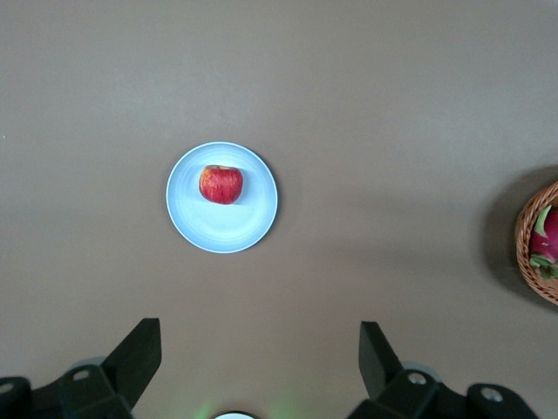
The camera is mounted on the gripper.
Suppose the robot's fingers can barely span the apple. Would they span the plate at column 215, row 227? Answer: no
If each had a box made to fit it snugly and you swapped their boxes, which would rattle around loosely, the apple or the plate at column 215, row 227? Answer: the apple
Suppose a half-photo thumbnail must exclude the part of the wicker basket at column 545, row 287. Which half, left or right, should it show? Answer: left
